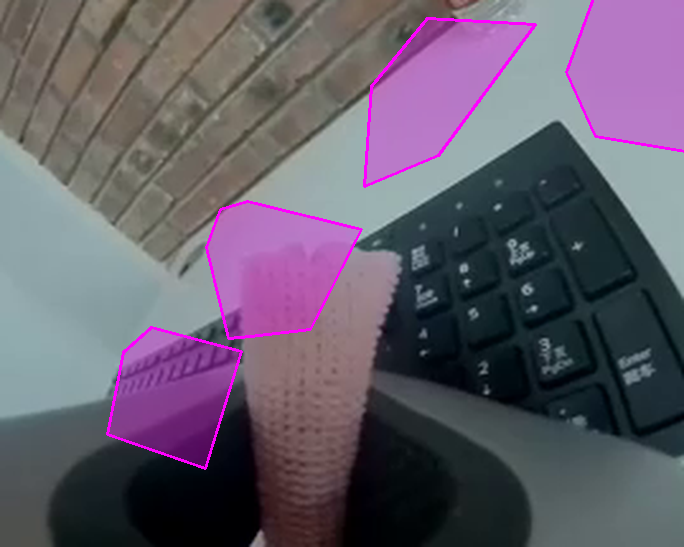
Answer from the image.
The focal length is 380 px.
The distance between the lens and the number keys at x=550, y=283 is 113 mm.
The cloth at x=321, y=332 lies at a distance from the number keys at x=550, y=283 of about 76 mm.
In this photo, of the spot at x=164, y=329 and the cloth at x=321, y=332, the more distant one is the spot at x=164, y=329.
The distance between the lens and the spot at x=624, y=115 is 151 mm.
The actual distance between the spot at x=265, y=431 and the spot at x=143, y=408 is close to 27 mm.
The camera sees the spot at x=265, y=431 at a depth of 87 mm.
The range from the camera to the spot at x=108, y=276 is 636 mm.
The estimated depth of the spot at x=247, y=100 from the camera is 458 mm.
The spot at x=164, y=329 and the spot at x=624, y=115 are 485 mm apart.
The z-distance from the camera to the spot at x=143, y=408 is 76 mm.
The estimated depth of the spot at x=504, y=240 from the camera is 134 mm.
